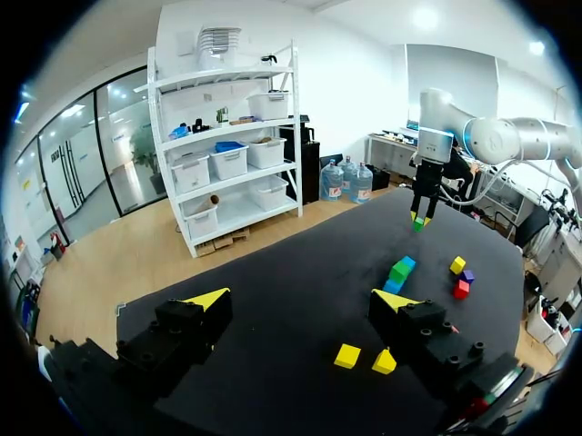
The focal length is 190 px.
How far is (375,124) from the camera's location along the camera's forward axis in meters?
2.532

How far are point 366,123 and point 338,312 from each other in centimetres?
282.5

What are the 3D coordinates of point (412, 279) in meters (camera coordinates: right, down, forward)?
(0.257, 0.131, 0.369)

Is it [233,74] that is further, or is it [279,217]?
[279,217]

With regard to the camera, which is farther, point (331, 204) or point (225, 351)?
point (331, 204)

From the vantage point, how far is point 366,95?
2213 mm

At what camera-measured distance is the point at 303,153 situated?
177.7 centimetres

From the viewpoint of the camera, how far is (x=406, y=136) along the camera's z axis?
2266 millimetres

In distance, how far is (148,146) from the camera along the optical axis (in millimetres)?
1942

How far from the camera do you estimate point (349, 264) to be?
0.425m

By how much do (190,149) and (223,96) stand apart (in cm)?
57.0

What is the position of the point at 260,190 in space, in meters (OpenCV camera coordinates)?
(-0.336, -0.273, 1.609)

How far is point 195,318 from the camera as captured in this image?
0.212ft

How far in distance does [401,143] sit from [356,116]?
0.728 metres

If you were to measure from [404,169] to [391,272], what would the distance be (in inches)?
112.07

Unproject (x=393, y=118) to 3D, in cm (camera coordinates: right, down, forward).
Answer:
(161.9, -179.3, 267.5)

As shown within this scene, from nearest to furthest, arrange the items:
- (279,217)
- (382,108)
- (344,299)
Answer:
(344,299)
(279,217)
(382,108)

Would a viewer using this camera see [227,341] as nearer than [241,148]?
Yes

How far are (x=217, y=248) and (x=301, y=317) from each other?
1391 millimetres

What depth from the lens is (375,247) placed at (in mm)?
470

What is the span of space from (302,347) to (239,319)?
126 mm

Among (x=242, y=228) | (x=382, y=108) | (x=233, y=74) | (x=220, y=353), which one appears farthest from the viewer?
(x=382, y=108)

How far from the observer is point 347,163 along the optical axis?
212.7cm
